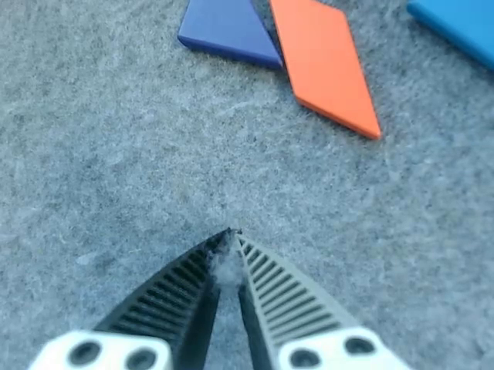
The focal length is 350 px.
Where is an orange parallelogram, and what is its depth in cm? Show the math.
Pixel: (314, 34)
Edge pixels: (290, 79), (358, 59)
Size in the image = sqrt((358 - 290)**2 + (79 - 59)**2) = 71 px
Real size ~ 2.5 cm
Distance from the camera = focal length * real size / size in the image = 350 * 2.5 / 71 = 12.3 cm
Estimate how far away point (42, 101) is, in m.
0.17
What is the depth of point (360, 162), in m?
0.13
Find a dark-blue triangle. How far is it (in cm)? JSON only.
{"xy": [227, 28], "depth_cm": 13.8}
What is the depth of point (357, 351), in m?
0.07
